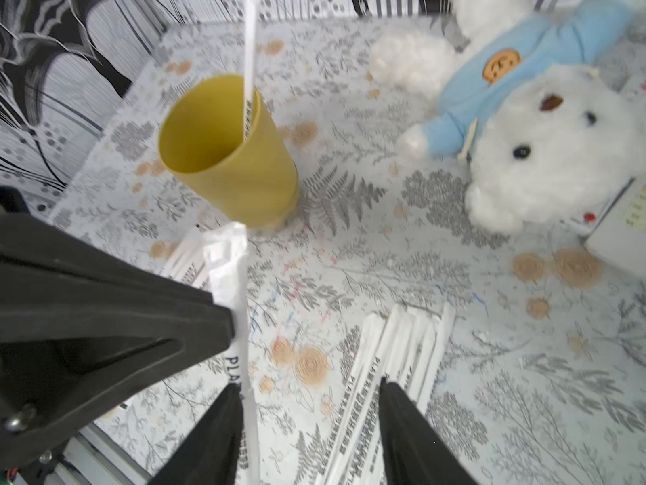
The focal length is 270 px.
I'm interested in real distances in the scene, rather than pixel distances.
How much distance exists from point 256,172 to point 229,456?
0.230 meters

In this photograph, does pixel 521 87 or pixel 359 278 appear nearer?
pixel 521 87

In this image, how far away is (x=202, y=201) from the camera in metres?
0.435

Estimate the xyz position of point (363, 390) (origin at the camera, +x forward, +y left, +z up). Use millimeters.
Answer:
(281, -41, -142)

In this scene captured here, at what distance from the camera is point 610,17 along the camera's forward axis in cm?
23.5

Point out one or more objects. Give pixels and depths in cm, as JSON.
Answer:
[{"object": "blue shirt", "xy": [470, 95], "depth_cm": 29.2}, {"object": "yellow storage container", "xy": [229, 169], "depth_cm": 24.4}]

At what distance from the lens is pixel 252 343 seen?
335mm

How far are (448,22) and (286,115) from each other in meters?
0.283

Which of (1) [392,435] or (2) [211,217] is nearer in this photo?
(1) [392,435]

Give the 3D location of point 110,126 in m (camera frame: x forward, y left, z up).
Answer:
(0.571, 0.465, 0.236)

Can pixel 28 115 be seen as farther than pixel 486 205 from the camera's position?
Yes

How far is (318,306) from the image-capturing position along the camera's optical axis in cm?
33.1

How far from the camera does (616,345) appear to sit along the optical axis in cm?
25.6

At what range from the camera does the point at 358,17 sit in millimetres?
506

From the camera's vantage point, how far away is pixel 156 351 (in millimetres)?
96

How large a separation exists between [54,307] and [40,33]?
765mm

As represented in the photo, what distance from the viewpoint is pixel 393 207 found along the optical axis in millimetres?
351
